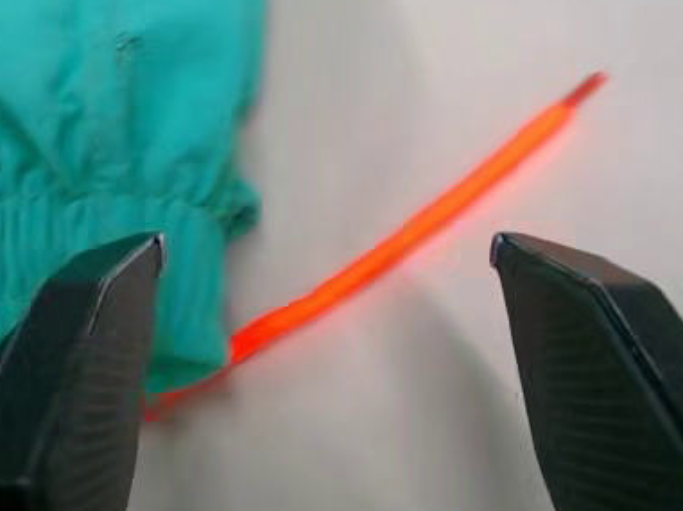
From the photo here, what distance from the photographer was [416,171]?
0.440 feet

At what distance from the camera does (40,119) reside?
0.392 ft

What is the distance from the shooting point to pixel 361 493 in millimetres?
111

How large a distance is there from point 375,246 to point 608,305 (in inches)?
2.32

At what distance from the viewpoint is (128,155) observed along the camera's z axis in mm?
122

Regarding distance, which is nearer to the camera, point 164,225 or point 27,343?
point 27,343

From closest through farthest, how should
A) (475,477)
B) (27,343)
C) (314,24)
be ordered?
(27,343)
(475,477)
(314,24)

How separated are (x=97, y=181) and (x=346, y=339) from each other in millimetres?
51

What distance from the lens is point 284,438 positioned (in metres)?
0.118

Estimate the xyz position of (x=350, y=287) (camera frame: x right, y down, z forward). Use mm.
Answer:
(1, 6, 127)

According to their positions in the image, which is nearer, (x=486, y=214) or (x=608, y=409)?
(x=608, y=409)

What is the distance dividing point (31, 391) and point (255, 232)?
0.074m

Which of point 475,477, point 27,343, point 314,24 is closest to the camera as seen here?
point 27,343

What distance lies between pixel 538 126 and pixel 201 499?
0.089 meters

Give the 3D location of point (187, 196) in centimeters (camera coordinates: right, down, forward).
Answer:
(-2.9, -1.1, 12.8)

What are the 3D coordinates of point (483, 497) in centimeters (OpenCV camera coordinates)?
(2.0, 3.4, 10.4)

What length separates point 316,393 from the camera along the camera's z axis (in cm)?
12.0

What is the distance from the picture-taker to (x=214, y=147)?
0.133 metres

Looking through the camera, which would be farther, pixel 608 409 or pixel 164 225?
pixel 164 225

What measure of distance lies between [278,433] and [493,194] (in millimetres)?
56

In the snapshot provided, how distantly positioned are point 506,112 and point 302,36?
4.6 cm

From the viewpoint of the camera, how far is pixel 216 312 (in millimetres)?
127

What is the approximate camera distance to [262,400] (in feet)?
0.398
